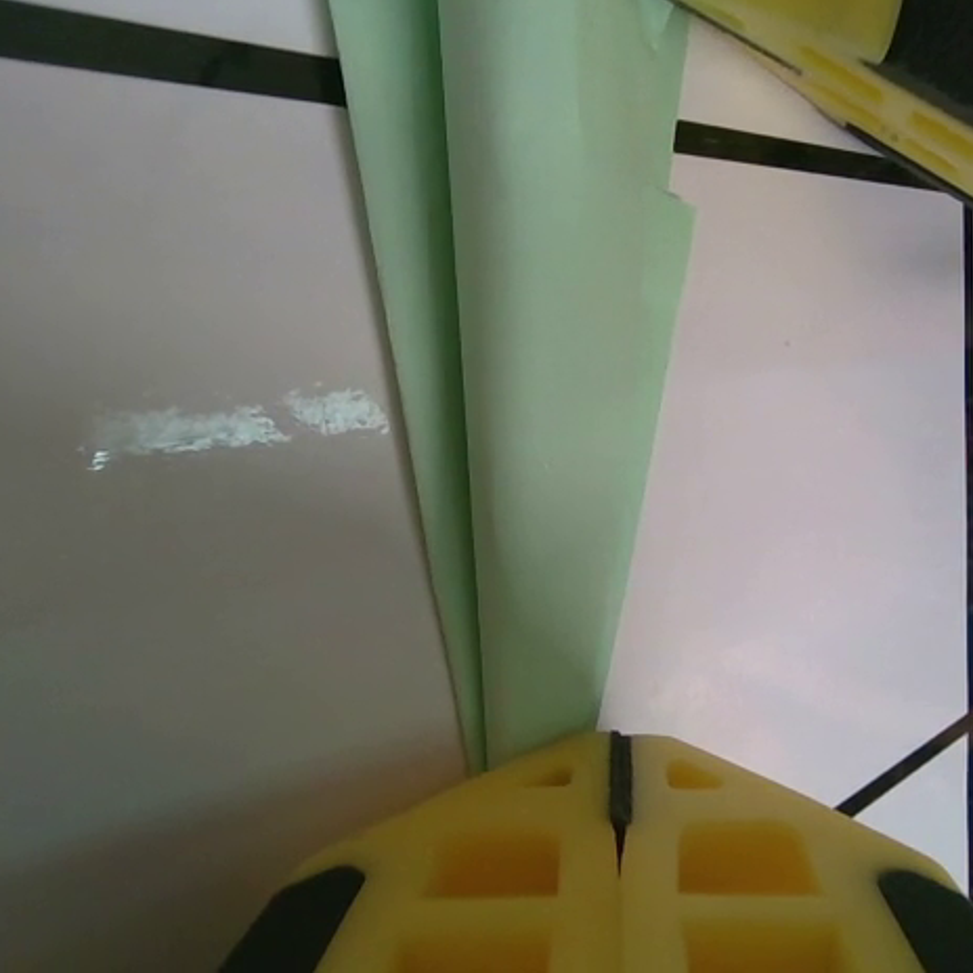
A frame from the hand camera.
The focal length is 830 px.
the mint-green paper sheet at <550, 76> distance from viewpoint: 80 millimeters.
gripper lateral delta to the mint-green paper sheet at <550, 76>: Left: 7 millimeters.
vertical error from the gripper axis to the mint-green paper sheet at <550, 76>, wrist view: Up: 71 millimeters.
